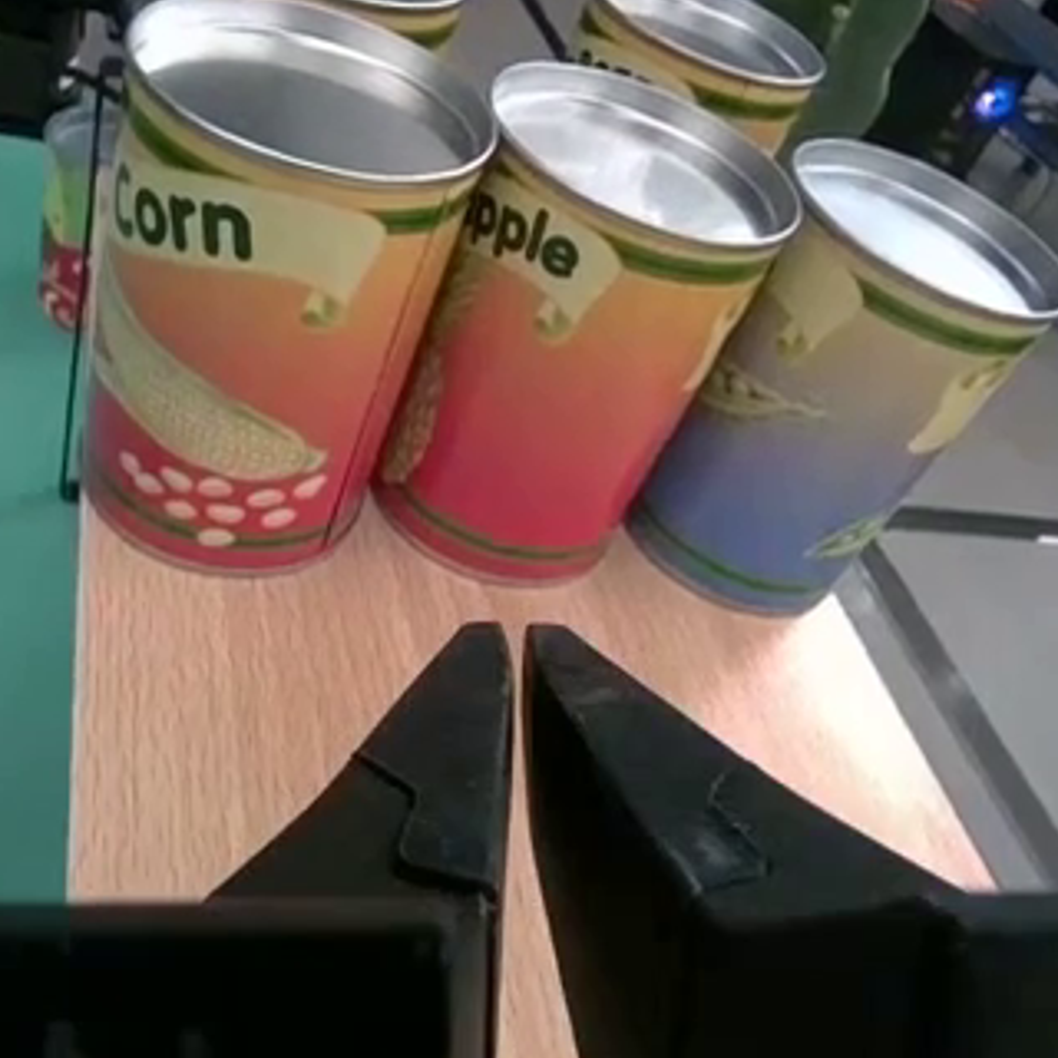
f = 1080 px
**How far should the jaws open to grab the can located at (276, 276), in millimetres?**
About 65mm

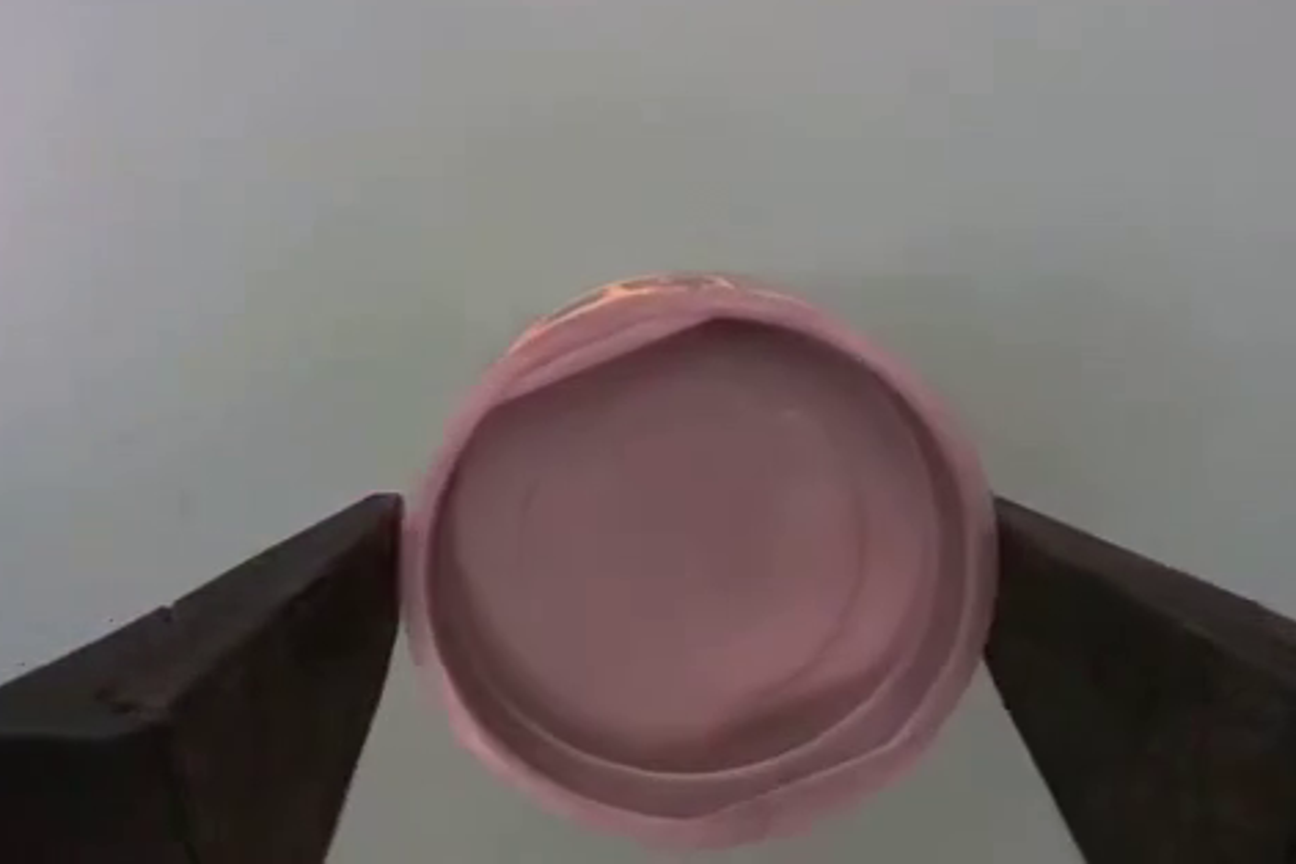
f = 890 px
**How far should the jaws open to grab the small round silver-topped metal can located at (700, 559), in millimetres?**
About 68mm

